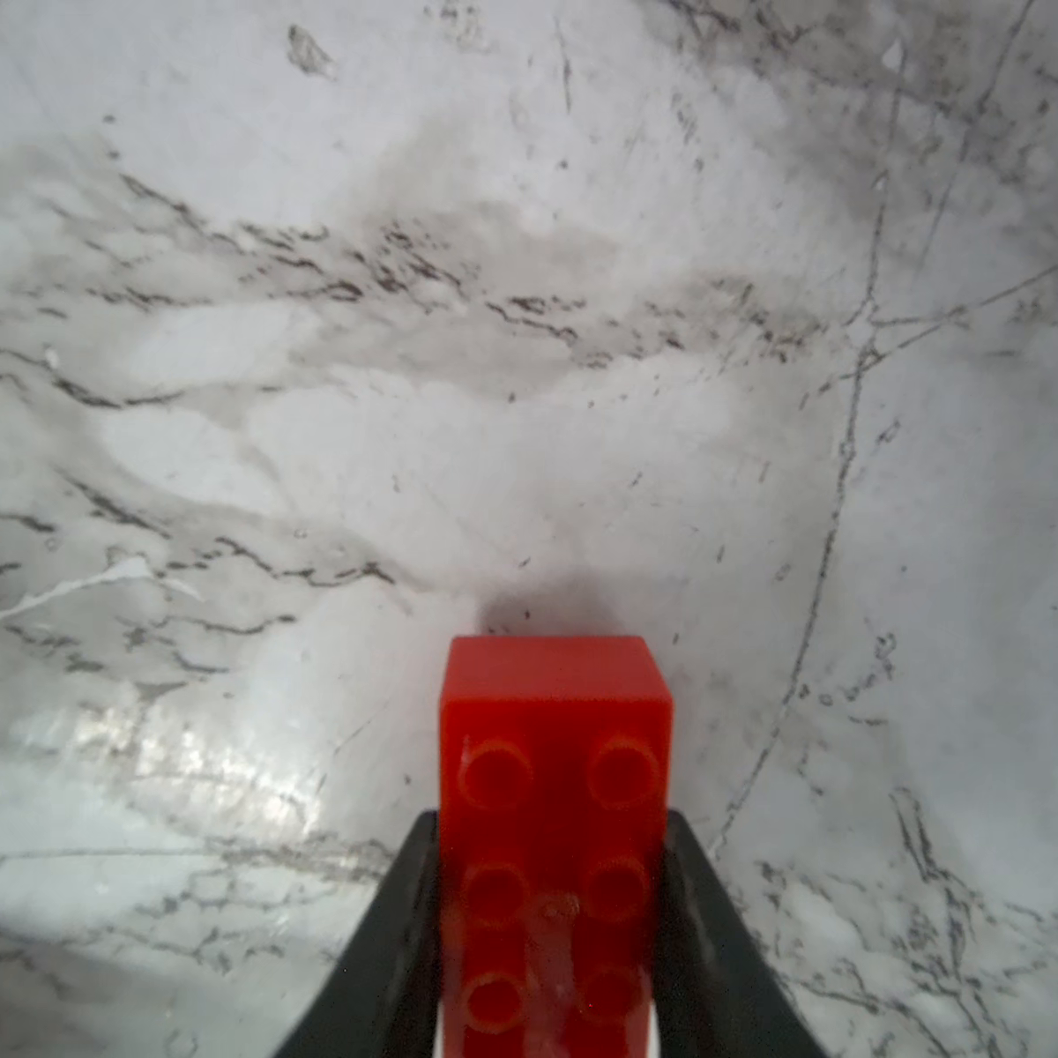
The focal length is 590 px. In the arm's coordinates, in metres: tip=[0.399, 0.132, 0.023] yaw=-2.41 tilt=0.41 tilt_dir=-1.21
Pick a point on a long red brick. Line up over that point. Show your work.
Long red brick: at (556, 706)
Going straight down, the gripper lands at: (556, 851)
Gap right in the picture ≈ -0.002 m
Gap up in the picture ≈ 0.029 m
Picture right, in the arm's axes = (cos(yaw), sin(yaw)) = (cos(-2.41), sin(-2.41)) = (-0.744, -0.668)
Picture up, in the arm's axes = (-sin(yaw), cos(yaw)) = (0.668, -0.744)
Move = gap right × picture right + gap up × picture up = -0.002 × (-0.744, -0.668) + 0.029 × (0.668, -0.744) = (0.021, -0.020) m
Target = tip + move = (0.399, 0.132) + (0.021, -0.020) = (0.420, 0.112) m
Length of the move = √(0.021² + (-0.020)²) = 0.029 m
Lined up already (within 0.02 m)? 0.029 ≥ 0.02, so no
